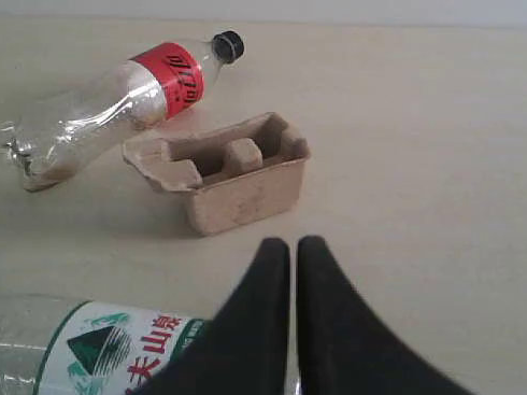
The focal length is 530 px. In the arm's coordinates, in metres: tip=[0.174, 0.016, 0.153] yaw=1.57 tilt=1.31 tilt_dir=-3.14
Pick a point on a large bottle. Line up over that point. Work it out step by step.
Large bottle: at (73, 354)
Where the gripper would land: below the image
Error right in the image ≈ -0.093 m
Error up in the image ≈ 0.053 m
Image right, in the arm's axes = (cos(yaw), sin(yaw)) = (cos(1.57), sin(1.57)) = (0.001, 1.000)
Image up, in the arm's axes = (-sin(yaw), cos(yaw)) = (-1.000, 0.001)
Move = error right × image right + error up × image up = -0.093 × (0.001, 1.000) + 0.053 × (-1.000, 0.001) = (-0.053, -0.093) m
Goal = tip + move = (0.174, 0.016) + (-0.053, -0.093) = (0.121, -0.077) m
Length of the move = √((-0.053)² + (-0.093)²) = 0.107 m
Lined up already (within 0.02 m)? 0.107 ≥ 0.02, so no
